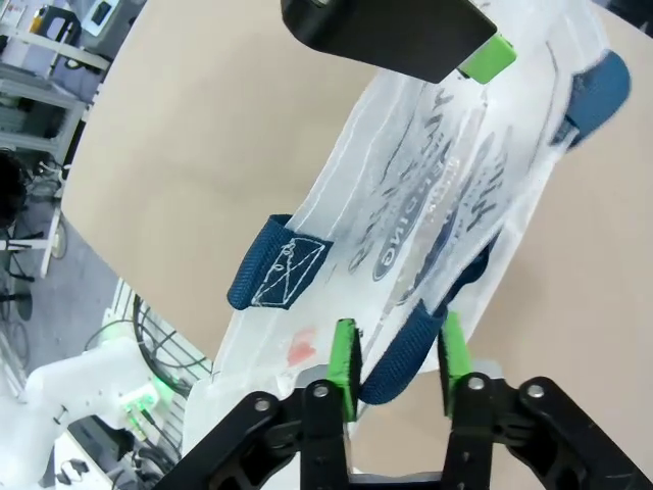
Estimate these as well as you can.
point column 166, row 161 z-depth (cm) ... 48.3
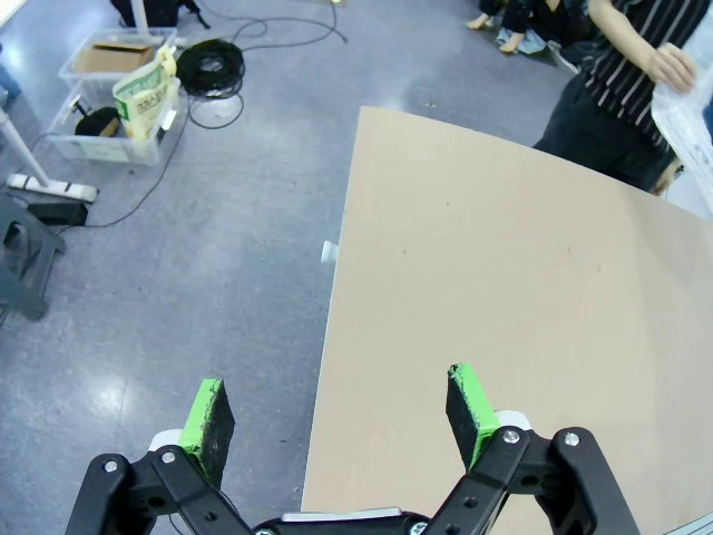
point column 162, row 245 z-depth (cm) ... 144.1
